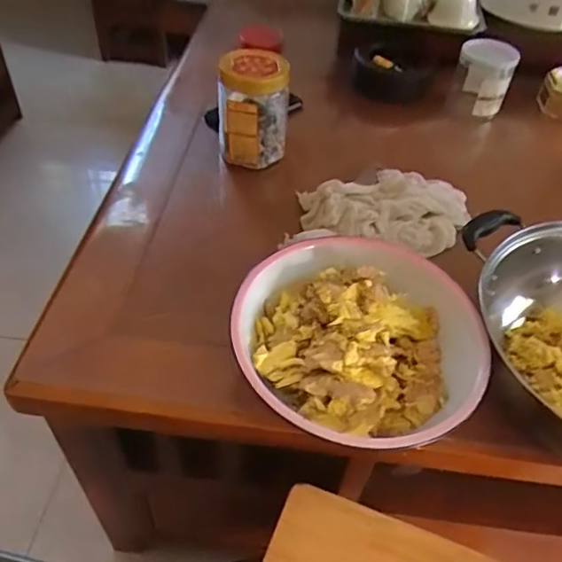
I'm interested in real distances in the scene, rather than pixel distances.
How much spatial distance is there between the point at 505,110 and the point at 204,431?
883 millimetres

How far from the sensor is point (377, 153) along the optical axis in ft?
4.191

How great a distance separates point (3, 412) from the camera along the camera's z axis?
3.727 feet

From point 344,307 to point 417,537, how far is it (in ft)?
0.628

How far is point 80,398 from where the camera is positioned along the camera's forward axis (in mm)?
471

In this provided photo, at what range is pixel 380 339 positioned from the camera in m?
0.466

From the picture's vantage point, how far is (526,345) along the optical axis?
0.527 meters

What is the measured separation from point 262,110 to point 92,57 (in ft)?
5.748

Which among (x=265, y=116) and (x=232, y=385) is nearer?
(x=232, y=385)

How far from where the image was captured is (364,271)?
1.618 ft

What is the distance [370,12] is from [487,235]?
1.924 feet

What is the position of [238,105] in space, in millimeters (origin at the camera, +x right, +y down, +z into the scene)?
(-54, -220, 676)

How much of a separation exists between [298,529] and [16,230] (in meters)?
1.159

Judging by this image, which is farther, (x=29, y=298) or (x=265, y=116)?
(x=29, y=298)

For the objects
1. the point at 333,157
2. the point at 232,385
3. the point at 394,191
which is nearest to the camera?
the point at 232,385

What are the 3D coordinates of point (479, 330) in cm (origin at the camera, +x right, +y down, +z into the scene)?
(17.3, 4.3, 46.9)

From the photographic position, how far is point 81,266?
0.883 meters

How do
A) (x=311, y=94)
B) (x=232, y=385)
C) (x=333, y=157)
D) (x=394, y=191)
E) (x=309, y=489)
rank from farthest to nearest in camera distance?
(x=333, y=157)
(x=311, y=94)
(x=394, y=191)
(x=232, y=385)
(x=309, y=489)

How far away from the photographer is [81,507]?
1.143 meters

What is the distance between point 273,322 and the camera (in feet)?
1.638

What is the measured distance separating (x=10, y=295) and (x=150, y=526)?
2.725ft

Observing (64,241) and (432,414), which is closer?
(432,414)

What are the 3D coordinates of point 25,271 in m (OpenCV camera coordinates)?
(-0.617, -0.022, 1.296)
